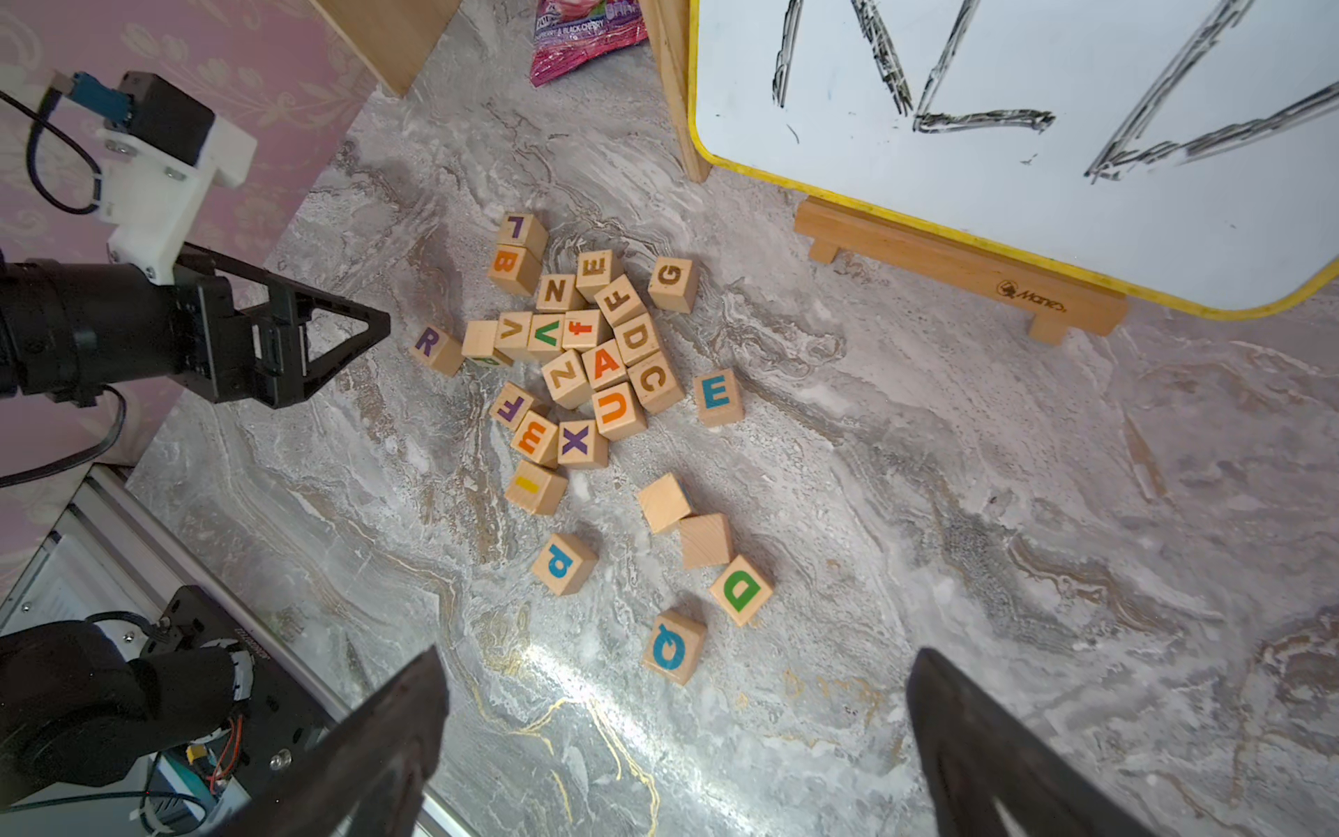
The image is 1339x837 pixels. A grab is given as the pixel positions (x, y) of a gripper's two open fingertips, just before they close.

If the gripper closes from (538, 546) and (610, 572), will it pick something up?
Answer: Yes

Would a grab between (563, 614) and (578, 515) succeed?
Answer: Yes

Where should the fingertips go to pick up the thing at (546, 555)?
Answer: [[545, 610], [597, 517]]

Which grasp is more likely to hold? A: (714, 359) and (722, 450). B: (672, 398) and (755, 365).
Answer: A

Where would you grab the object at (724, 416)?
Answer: [[688, 412], [755, 395]]

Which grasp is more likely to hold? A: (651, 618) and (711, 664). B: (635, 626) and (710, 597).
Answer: A

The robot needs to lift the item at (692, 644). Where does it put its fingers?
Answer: [[645, 624], [716, 661]]

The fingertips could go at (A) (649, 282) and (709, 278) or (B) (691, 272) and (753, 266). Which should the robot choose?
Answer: A

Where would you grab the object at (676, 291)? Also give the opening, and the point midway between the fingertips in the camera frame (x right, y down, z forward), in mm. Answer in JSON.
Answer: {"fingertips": [[640, 266], [711, 327]], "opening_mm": 83, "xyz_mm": [4, -87, 380]}

